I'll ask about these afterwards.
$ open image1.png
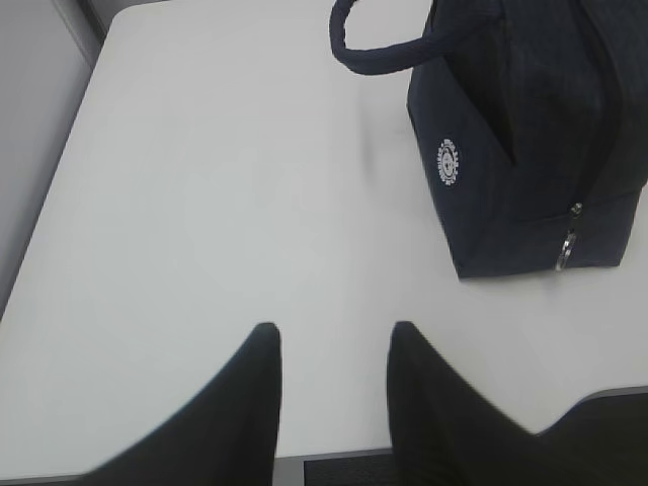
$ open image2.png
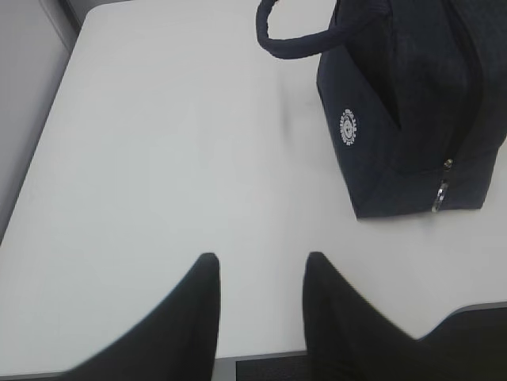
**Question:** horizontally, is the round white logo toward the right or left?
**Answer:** Right

